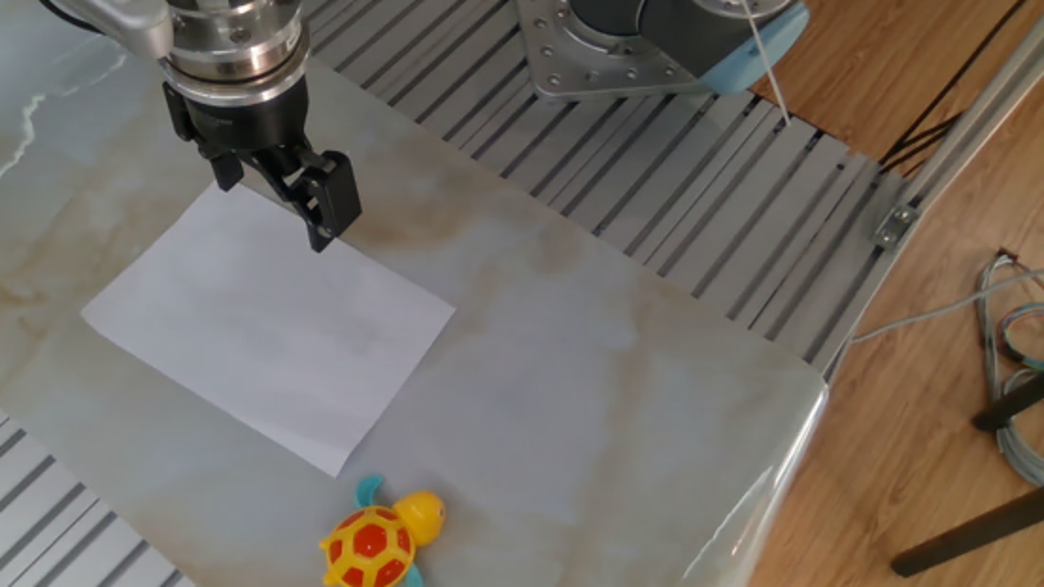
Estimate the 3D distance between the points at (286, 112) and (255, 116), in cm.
2.1
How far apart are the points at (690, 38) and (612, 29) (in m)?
0.13
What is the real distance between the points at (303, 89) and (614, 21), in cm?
55.4
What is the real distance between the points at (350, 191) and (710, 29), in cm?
47.1
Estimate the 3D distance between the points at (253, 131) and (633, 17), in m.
0.56
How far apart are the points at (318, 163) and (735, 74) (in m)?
0.51
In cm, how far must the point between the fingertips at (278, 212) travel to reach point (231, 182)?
4.5
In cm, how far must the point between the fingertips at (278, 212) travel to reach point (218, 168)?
5.3
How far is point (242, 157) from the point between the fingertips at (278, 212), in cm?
6.9
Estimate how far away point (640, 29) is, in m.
0.94
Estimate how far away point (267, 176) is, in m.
0.57
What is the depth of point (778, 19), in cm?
84.1
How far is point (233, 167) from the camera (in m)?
0.65
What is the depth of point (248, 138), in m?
0.53
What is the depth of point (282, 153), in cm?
54.9
